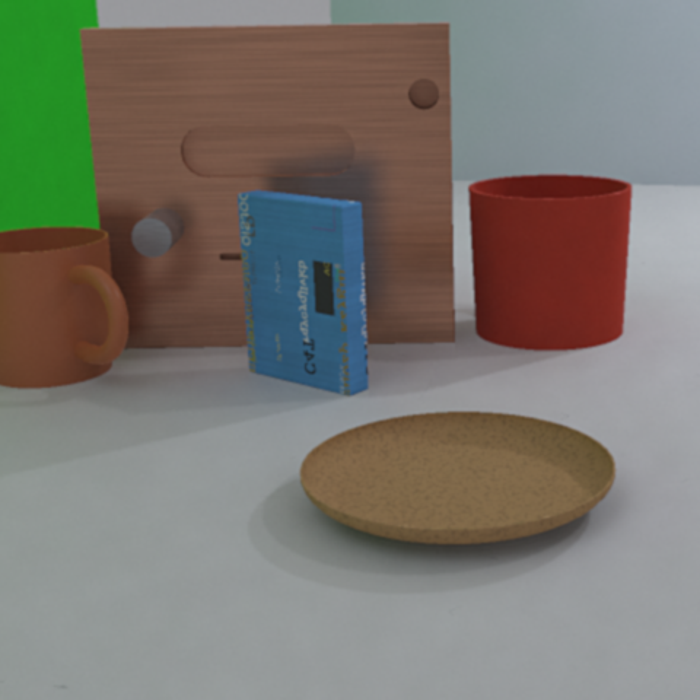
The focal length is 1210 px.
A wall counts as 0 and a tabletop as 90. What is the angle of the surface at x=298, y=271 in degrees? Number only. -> 0
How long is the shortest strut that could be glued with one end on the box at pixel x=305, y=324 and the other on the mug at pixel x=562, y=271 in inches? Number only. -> 4.2
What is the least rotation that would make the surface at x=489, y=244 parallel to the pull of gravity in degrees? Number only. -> 2
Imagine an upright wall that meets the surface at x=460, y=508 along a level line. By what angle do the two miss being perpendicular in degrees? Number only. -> 0
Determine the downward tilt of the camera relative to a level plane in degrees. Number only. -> 16
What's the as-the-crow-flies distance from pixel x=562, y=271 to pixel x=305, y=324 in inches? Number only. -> 6.1
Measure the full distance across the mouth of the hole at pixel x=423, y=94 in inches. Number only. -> 0.7
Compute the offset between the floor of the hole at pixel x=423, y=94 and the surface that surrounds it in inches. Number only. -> 0.8
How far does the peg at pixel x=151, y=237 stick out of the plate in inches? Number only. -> 1.4
